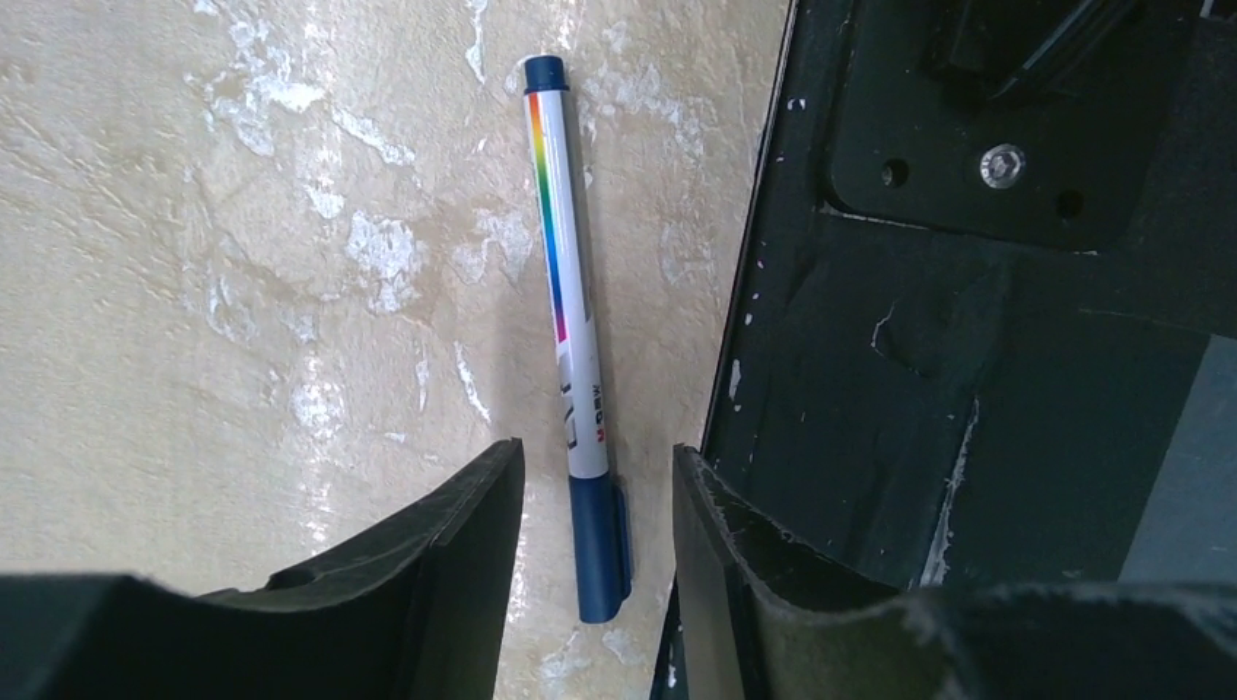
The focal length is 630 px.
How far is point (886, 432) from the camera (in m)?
0.16
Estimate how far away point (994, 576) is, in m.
0.17
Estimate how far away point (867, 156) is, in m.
0.14
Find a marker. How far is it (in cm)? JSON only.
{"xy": [598, 509], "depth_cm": 16.2}
